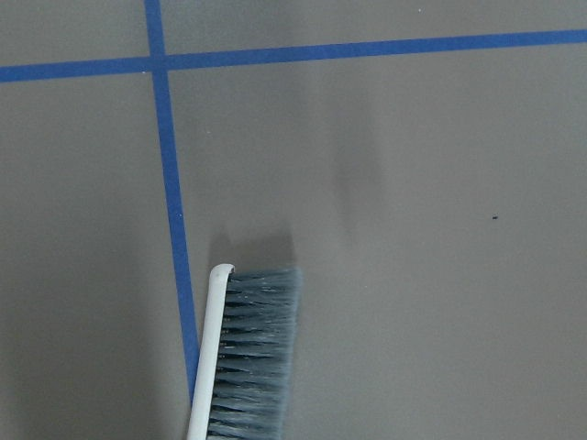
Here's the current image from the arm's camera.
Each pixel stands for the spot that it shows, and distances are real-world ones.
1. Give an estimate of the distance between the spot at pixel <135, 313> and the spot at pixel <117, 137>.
0.118 m
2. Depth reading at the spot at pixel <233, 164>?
0.291 m
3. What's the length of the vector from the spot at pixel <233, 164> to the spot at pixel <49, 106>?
0.124 m
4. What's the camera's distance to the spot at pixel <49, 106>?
0.275 m
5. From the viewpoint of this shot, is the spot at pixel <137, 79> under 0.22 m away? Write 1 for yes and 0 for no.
0
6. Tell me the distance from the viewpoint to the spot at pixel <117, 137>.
0.281 m
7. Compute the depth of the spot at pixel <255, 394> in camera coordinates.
0.283 m
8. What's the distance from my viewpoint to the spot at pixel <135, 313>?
0.284 m
